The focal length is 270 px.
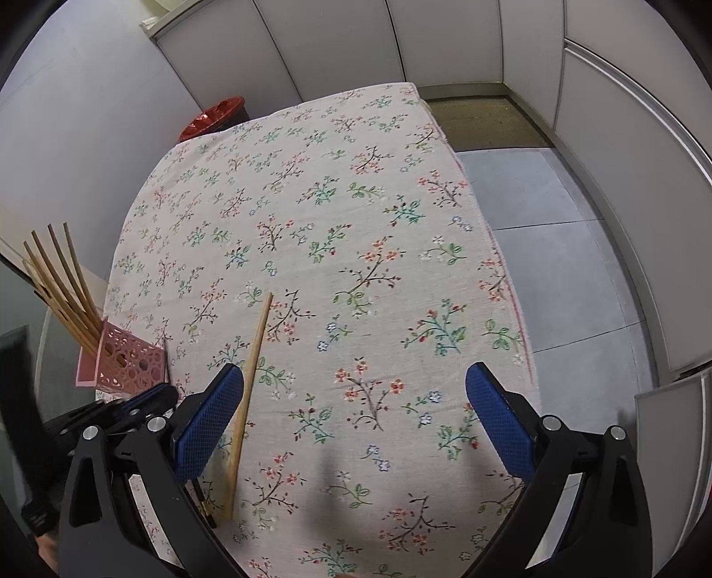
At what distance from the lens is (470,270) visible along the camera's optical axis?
219 mm

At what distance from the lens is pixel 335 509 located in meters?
0.161

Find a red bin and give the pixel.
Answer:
(214, 118)

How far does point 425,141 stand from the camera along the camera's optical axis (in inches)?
12.09

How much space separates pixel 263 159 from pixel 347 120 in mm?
146

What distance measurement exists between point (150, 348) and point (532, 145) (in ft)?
3.481

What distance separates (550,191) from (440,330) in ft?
2.195

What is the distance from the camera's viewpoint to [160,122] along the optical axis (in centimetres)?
61.8

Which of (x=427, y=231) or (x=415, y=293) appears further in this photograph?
(x=427, y=231)

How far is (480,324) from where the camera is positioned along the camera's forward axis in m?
0.197

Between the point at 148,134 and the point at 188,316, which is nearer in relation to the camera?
the point at 188,316

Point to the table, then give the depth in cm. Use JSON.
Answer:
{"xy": [312, 200], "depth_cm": 31.3}

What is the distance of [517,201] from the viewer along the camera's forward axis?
596 millimetres

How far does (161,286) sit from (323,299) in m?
0.273

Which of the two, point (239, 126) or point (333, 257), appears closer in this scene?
point (333, 257)

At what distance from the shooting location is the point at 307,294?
0.257 meters

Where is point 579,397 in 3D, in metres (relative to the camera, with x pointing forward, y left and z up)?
(0.376, -0.444, -0.214)

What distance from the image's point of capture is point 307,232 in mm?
292

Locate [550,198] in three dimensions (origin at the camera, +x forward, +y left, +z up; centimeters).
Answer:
(57.2, -52.1, 24.3)
